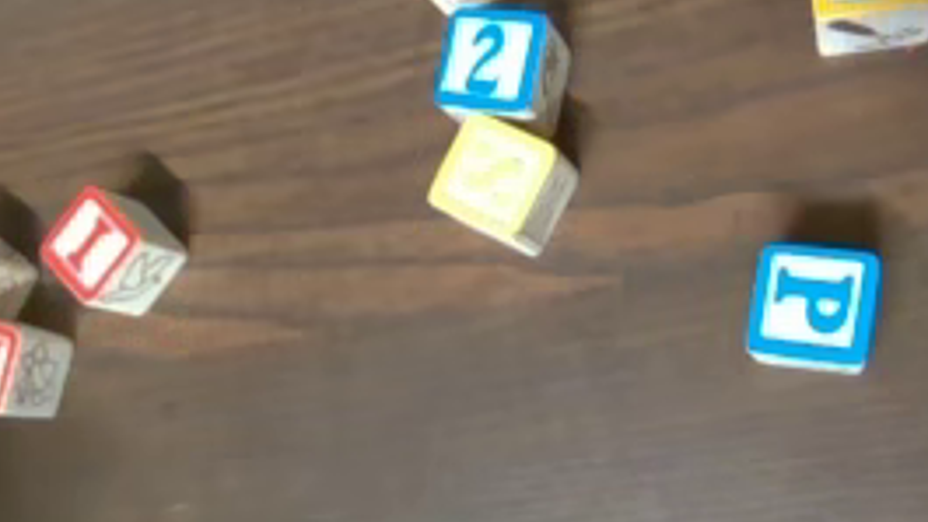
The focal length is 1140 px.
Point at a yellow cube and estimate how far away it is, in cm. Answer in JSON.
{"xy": [502, 187], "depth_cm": 33.0}
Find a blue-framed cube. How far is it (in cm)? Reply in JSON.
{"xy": [814, 310], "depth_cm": 29.4}
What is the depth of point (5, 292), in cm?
41.3
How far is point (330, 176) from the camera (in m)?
0.38
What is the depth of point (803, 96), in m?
0.33
